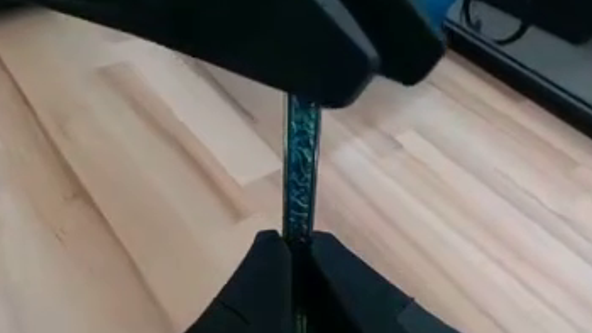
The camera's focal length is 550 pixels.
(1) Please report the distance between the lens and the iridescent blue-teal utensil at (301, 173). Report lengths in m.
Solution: 0.10 m.
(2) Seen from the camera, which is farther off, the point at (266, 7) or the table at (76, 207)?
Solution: The table at (76, 207).
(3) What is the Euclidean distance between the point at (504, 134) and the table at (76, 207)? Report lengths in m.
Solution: 0.35 m.
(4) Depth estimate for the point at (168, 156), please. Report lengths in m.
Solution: 0.40 m.
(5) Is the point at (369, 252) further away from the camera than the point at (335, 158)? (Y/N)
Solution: N.
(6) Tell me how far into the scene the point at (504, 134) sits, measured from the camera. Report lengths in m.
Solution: 0.48 m.
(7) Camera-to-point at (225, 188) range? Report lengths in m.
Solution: 0.38 m.
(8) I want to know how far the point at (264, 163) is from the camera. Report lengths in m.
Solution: 0.41 m.
